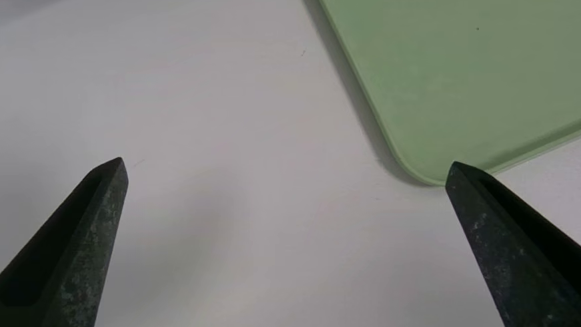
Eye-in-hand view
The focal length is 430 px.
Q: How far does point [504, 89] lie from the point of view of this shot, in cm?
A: around 28.5 centimeters
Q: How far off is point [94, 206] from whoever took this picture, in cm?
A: around 9.6 centimeters
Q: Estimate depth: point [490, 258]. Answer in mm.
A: around 106 millimeters
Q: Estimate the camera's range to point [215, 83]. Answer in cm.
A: around 28.2 centimeters
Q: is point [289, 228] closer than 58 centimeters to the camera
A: yes
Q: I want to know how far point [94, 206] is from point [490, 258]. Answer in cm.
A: around 9.5 centimeters
